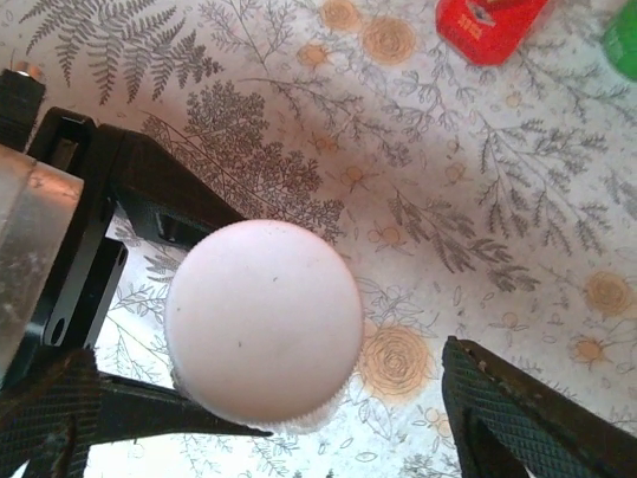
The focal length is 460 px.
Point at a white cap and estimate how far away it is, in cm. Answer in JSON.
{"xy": [265, 314], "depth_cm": 8.8}
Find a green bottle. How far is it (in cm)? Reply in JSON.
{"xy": [619, 42], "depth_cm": 30.5}
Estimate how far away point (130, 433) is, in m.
0.129
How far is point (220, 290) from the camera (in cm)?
9.0
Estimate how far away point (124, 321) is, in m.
0.290
